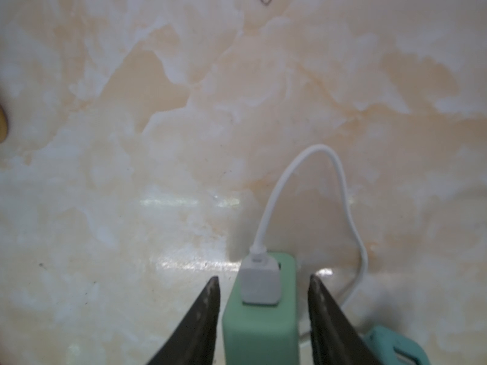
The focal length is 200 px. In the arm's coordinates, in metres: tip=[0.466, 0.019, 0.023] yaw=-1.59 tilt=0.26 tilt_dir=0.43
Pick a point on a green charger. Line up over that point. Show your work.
Green charger: pixel (259, 329)
Where the gripper would land: (265, 291)
Error right in the picture ≈ 0.002 m
Error up in the picture ≈ 0.010 m (as if seen from straight overhead; perspective puts the point's pixel below the landing spot)
Picture right, in the arm's axes = (cos(yaw), sin(yaw)) = (cos(-1.59), sin(-1.59)) = (-0.019, -1.000)
Picture up, in the arm's axes = (-sin(yaw), cos(yaw)) = (1.000, -0.019)
Move = error right × picture right + error up × picture up = 0.002 × (-0.019, -1.000) + 0.010 × (1.000, -0.019) = (0.010, -0.002) m
Goal = tip + move = (0.466, 0.019) + (0.010, -0.002) = (0.476, 0.017) m
Length of the move = √(0.010² + (-0.002)²) = 0.010 m
Already lined up (within 0.02 m)? 0.010 < 0.02, so yes
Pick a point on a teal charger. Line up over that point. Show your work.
Teal charger: pixel (396, 349)
Where the gripper would land: (265, 291)
Error right in the picture ≈ 0.057 m
Error up in the picture ≈ -0.017 m
Picture right, in the arm's axes = (cos(yaw), sin(yaw)) = (cos(-1.59), sin(-1.59)) = (-0.019, -1.000)
Picture up, in the arm's axes = (-sin(yaw), cos(yaw)) = (1.000, -0.019)
Move = error right × picture right + error up × picture up = 0.057 × (-0.019, -1.000) + (-0.017) × (1.000, -0.019) = (-0.018, -0.057) m
Goal = tip + move = (0.466, 0.019) + (-0.018, -0.057) = (0.448, -0.038) m
Length of the move = √((-0.018)² + (-0.057)²) = 0.060 m
Already lined up (within 0.02 m)? 0.060 ≥ 0.02, so no
